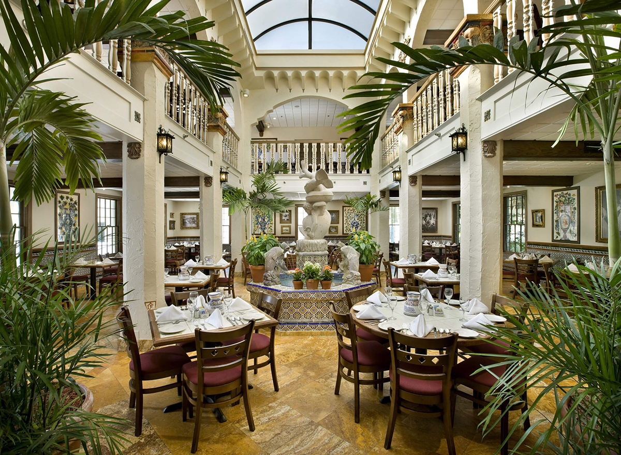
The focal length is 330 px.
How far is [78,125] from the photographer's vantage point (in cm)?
204

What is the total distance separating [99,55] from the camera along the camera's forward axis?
329 centimetres

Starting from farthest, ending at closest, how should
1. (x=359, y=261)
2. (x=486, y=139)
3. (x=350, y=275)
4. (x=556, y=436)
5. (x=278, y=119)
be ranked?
(x=278, y=119), (x=359, y=261), (x=350, y=275), (x=486, y=139), (x=556, y=436)

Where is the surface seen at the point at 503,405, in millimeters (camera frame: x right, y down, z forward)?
(1342, 1233, 2271)

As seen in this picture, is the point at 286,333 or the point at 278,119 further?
the point at 278,119

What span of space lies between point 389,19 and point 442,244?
7.83 metres

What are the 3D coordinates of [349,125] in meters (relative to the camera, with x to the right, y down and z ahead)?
(0.21, -0.55, 1.76)

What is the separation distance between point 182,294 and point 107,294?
8.03ft

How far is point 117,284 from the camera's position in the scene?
1.34m

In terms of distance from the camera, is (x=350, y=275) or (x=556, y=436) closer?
(x=556, y=436)

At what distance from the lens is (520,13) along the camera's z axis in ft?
21.2

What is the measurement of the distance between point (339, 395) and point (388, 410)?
45cm

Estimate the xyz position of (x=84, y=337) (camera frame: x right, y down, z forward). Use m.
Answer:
(-0.82, 0.40, 1.19)

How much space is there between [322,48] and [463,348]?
31.6 feet

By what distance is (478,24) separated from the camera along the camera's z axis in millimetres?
3830

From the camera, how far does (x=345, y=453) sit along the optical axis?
2209 mm

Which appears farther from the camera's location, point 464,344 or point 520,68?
point 464,344

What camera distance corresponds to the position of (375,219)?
10094 mm

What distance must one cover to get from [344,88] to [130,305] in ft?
28.5

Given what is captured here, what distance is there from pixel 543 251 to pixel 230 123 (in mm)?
11795

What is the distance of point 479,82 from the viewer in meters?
4.12

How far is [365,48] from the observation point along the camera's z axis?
926 cm

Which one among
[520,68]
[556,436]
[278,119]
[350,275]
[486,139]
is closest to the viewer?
[520,68]
